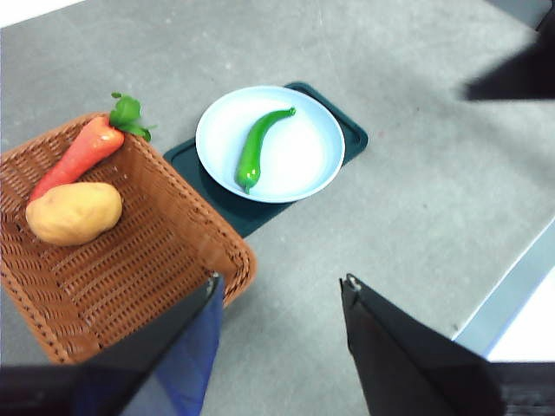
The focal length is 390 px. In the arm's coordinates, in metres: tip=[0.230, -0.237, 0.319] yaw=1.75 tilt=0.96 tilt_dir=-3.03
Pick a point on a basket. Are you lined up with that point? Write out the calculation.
Basket: pixel (114, 261)
Going straight down, the gripper lands at: (256, 414)
Error right in the picture ≈ -0.162 m
Error up in the picture ≈ 0.147 m
Picture right, in the arm's axes = (cos(yaw), sin(yaw)) = (cos(1.75), sin(1.75)) = (-0.178, 0.984)
Picture up, in the arm's axes = (-sin(yaw), cos(yaw)) = (-0.984, -0.178)
Move = error right × picture right + error up × picture up = -0.162 × (-0.178, 0.984) + 0.147 × (-0.984, -0.178) = (-0.116, -0.186) m
New position = tip + move = (0.230, -0.237) + (-0.116, -0.186) = (0.114, -0.423) m
Length of the move = √((-0.116)² + (-0.186)²) = 0.219 m
Lined up (within 0.02 m)? 0.219 ≥ 0.02, so no
